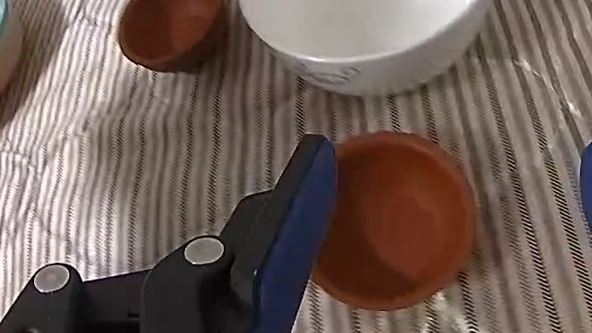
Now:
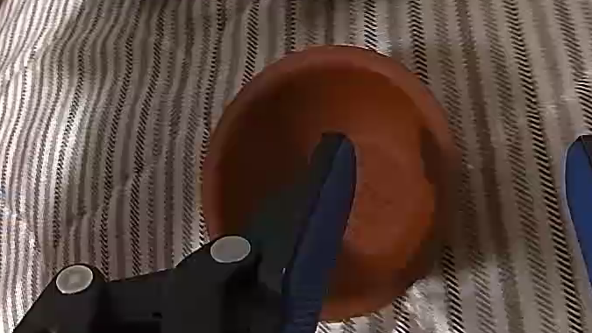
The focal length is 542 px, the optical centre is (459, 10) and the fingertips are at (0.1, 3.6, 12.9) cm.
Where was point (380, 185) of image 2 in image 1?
[414, 224]
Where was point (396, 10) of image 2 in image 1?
[413, 104]
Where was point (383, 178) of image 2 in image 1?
[417, 220]
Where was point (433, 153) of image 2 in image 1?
[452, 204]
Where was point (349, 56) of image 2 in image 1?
[386, 138]
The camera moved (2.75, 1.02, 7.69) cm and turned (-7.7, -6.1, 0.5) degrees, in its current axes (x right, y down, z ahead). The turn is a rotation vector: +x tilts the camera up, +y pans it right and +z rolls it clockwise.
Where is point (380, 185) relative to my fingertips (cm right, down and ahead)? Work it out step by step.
Match in image 1: (414, 224)
Lens distortion: large, but it has little effect on this depth
Without the rotation = (414, 224) rotated by (7.7, 6.1, -0.5) degrees = (474, 143)
Shift in x = 474 - 380 = 94 px
Pixels from centre = 474 - 459 = 15 px
Depth = (focal length * move right - pixels from centre * move ahead) / shift = (542 * 2.75 - 15 * 7.69) / 94 = (1490.5 - 115.35) / 94 = 1375.15 / 94 = 14.6 cm
Right of the camera ~ -2.3 cm
Down from the camera ~ 5.0 cm
Offset = (right, down, depth) - fingertips = (-2.3, 5.0, 14.6) - (0.1, 3.6, 12.9) = (-2.4, 1.4, 1.7) cm
Between the fingers? maybe
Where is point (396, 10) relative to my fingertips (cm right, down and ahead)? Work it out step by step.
Match in image 1: (413, 104)
Lens distortion: small
Without the rotation = (413, 104) rotated by (7.7, 6.1, -0.5) degrees = (472, 30)
Shift in x = 472 - 396 = 76 px
Pixels from centre = 472 - 459 = 13 px
Depth = (focal length * move right - pixels from centre * move ahead) / shift = (542 * 2.75 - 13 * 7.69) / 76 = (1490.5 - 99.97) / 76 = 1390.53 / 76 = 18.3 cm
Right of the camera = (x - centre x) * depth / focal length = (396 - 459) * 18.3 / 542 = -2.1 cm
Down from the camera = (y - centre y) * depth / focal length = (10 - 10) * 18.3 / 542 = 0.0 cm
Offset = (right, down, depth) - fingertips = (-2.1, 0.0, 18.3) - (0.1, 3.6, 12.9) = (-2.2, -3.6, 5.4) cm
Between the fingers? no
